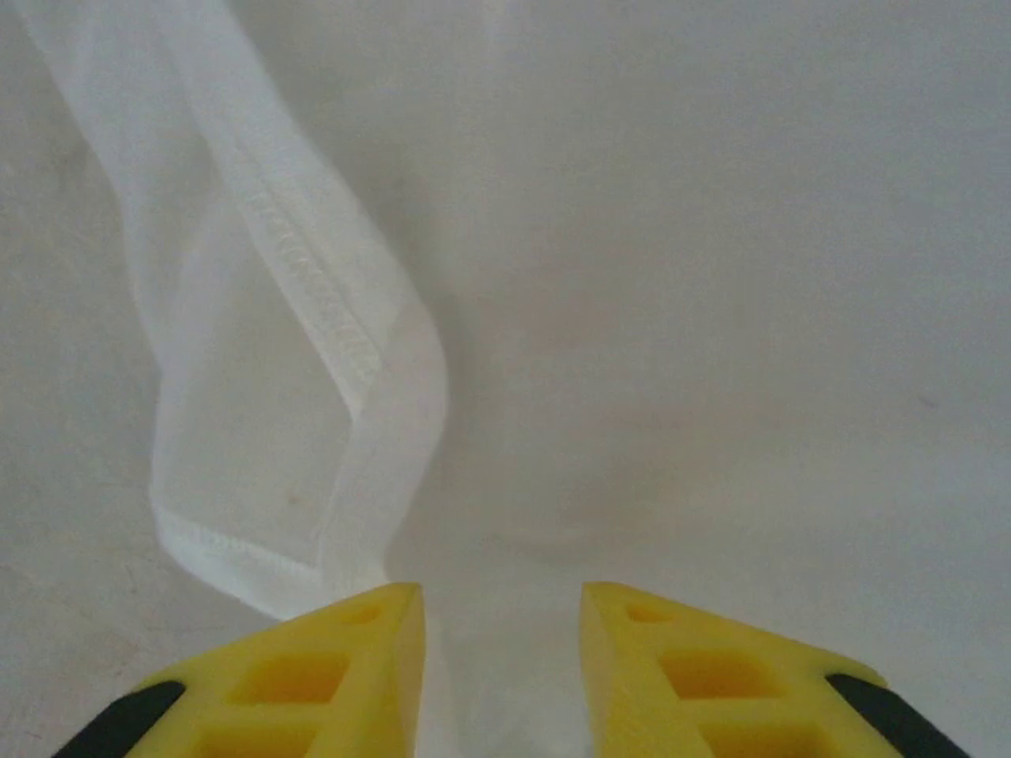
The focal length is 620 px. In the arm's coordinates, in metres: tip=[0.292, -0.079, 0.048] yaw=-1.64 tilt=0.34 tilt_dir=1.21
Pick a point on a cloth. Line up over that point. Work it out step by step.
Cloth: at (711, 318)
Going straight down, the gripper lands at: (554, 505)
Offset right in the picture ≈ 0.025 m
Offset up in the picture ≈ 0.040 m
Picture right, in the arm's axes = (cos(yaw), sin(yaw)) = (cos(-1.64), sin(-1.64)) = (-0.069, -0.998)
Picture up, in the arm's axes = (-sin(yaw), cos(yaw)) = (0.998, -0.069)
Move = offset right * picture right + offset up * picture up = 0.025 * (-0.069, -0.998) + 0.040 * (0.998, -0.069) = (0.038, -0.028) m
Target = tip + move = (0.292, -0.079) + (0.038, -0.028) = (0.330, -0.107) m
Distance to move = sqrt(0.038^2 + (-0.028)^2) = 0.047 m
Already lined up (within 0.02 m)? 0.047 >= 0.02, so no
